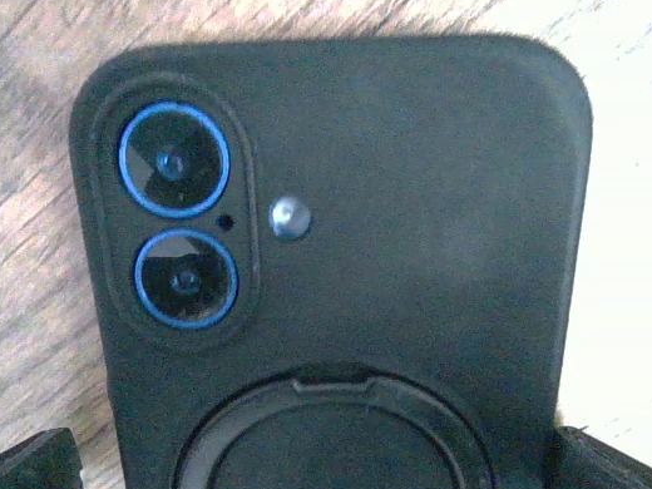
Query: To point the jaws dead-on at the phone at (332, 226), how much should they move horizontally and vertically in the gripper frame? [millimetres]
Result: 4 right and 47 up
